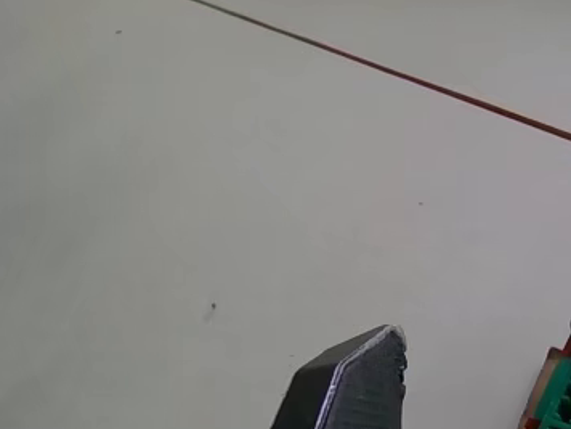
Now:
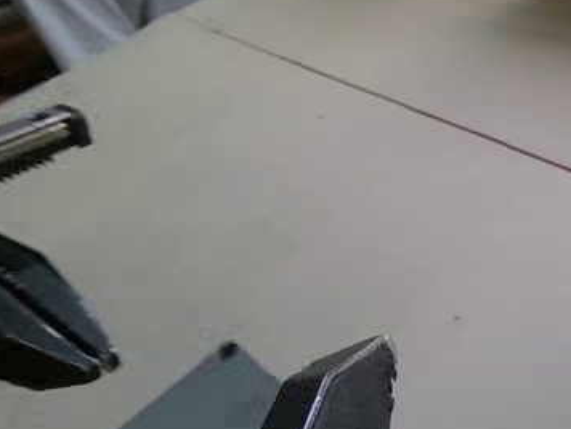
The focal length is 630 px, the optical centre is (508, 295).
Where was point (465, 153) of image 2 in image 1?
[301, 39]
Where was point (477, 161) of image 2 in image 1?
[314, 49]
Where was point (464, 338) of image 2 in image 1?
[217, 329]
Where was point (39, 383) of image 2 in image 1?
out of view
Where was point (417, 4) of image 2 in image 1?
out of view
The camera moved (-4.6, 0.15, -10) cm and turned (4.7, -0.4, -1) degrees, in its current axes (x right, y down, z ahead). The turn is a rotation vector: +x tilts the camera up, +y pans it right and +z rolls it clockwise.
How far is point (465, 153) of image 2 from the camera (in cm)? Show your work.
In image 1: (301, 39)
Lens distortion: small
Without the rotation = (301, 39) rotated by (-4.7, 0.4, 1) degrees = (316, 95)
Parallax in x = 316 - 465 = -149 px
Pixels from centre = 316 - 508 = -192 px
Depth = (focal length * move right - pixels from centre * move ahead) / parallax = (630 * (-4.6) - (-192) * (-10)) / (-149) = (-2898 - 1920) / (-149) = -4818 / (-149) = 32.3 cm
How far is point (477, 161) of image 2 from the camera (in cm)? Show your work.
In image 1: (314, 49)
Lens distortion: small
Without the rotation = (314, 49) rotated by (-4.7, 0.4, 1) degrees = (328, 104)
Parallax in x = 328 - 477 = -149 px
Pixels from centre = 328 - 508 = -180 px
Depth = (focal length * move right - pixels from centre * move ahead) / parallax = (630 * (-4.6) - (-180) * (-10)) / (-149) = (-2898 - 1800) / (-149) = -4698 / (-149) = 31.5 cm
